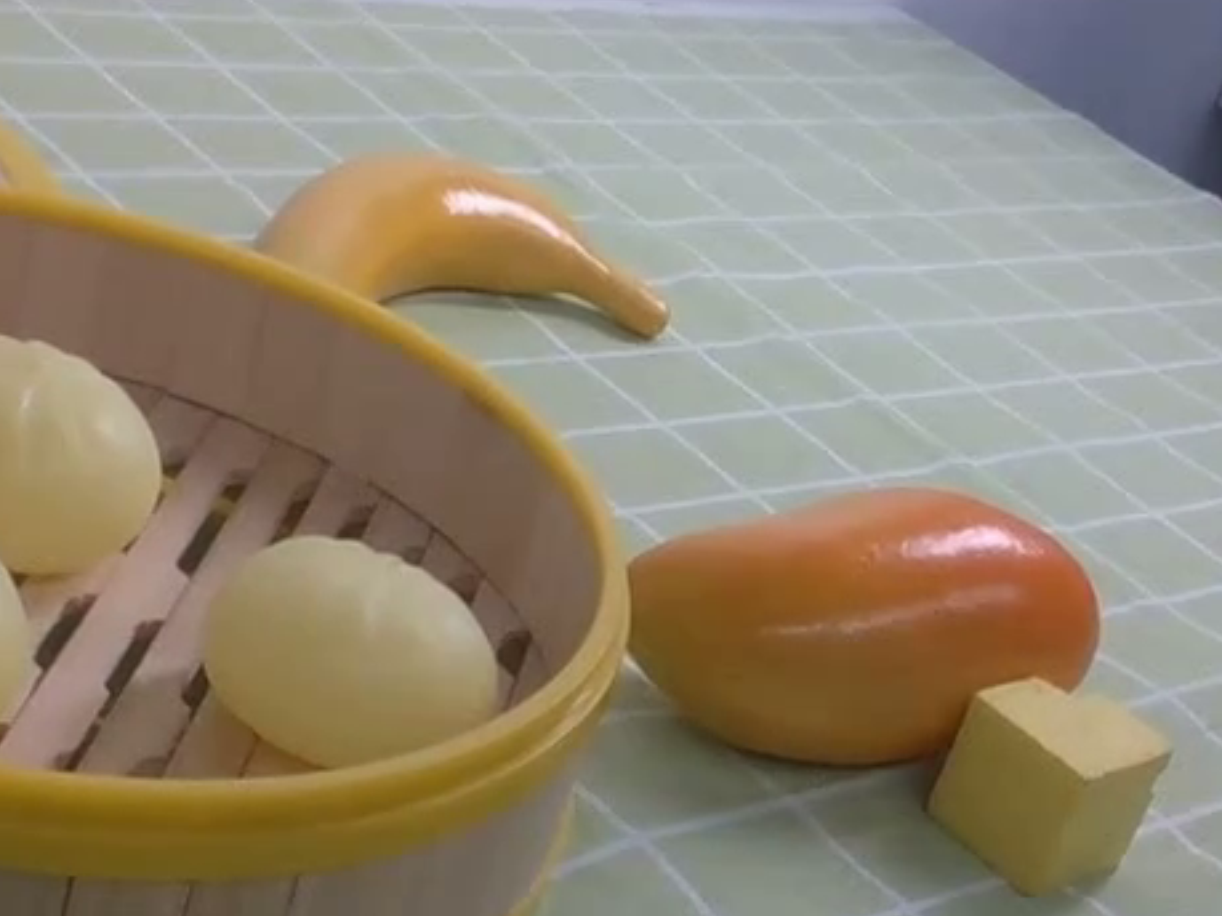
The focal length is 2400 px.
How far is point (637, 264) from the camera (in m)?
0.806
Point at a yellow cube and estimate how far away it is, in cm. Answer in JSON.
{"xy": [1058, 757], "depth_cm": 52.7}
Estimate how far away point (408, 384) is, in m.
0.530
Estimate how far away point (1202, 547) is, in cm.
74.5
